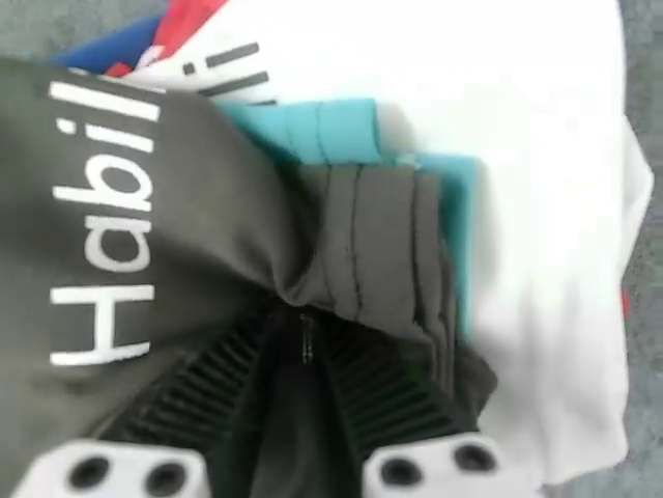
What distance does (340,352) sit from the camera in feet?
0.34

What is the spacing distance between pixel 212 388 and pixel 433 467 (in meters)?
0.04

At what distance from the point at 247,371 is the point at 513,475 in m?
0.05

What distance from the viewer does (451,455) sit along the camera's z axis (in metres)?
0.07

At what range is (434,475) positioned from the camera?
0.236 ft

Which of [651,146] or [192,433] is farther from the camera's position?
[651,146]

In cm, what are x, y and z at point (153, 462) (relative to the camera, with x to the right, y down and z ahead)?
(-2.7, 3.4, 7.3)

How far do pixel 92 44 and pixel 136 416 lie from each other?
10.1 centimetres

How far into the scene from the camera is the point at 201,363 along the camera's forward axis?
3.87 inches

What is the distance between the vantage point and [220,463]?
7.9 centimetres

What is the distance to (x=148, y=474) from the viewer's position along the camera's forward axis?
0.07 metres

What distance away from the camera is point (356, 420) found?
3.41 inches

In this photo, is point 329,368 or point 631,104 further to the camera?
point 631,104

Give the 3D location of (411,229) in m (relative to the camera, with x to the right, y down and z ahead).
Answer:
(0.020, -0.003, 0.107)

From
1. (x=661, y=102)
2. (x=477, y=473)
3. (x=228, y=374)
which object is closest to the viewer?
(x=477, y=473)

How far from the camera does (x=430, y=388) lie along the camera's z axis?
0.09 meters
